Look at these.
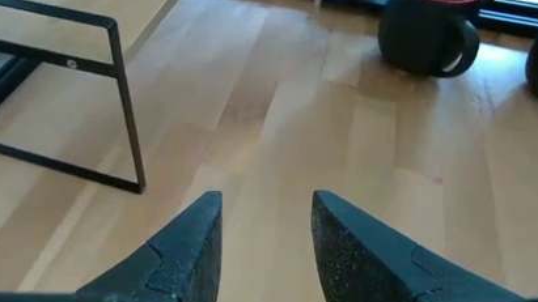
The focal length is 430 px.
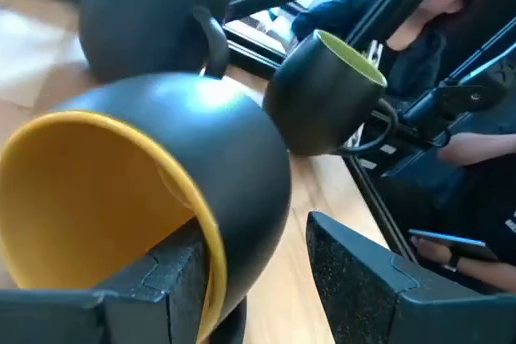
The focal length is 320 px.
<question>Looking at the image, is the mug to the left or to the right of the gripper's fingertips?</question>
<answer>left</answer>
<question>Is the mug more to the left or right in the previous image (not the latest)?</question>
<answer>right</answer>
